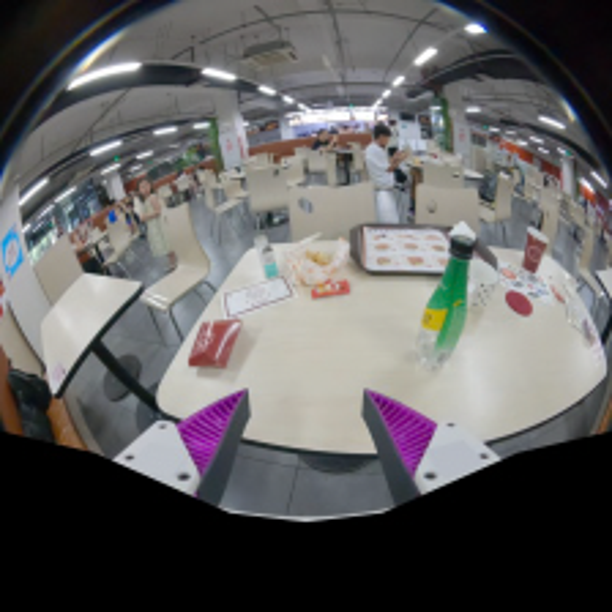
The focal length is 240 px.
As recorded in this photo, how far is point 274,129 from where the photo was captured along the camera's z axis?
18.699 feet

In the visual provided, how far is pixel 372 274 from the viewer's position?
57.4cm

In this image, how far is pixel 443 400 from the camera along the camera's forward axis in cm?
30.2

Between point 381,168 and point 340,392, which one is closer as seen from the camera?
point 340,392

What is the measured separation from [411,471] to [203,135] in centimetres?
820.3

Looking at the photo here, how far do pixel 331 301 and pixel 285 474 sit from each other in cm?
82.4

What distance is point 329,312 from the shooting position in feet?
1.62

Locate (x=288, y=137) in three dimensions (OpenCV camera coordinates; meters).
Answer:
(-0.580, -5.013, 5.879)

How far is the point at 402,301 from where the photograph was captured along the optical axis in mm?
482

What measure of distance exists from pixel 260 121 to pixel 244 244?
5.68 metres

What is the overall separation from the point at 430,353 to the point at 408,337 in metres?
0.09

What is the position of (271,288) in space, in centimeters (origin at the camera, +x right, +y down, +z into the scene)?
(-8.9, -4.1, 59.1)

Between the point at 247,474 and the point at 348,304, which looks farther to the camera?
the point at 247,474

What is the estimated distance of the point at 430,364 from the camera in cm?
33.7

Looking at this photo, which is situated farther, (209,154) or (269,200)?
(209,154)

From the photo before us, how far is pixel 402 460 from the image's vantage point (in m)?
0.07

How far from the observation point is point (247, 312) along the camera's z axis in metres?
0.53

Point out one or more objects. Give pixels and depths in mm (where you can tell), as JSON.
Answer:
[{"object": "snack bag", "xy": [323, 269], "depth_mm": 572}, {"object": "green bottle", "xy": [443, 301], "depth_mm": 272}, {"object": "brown tray", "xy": [400, 249], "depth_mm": 636}, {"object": "person", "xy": [383, 170], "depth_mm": 2115}, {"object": "small red cup", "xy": [534, 249]}, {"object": "red packet", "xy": [214, 342], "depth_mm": 420}]
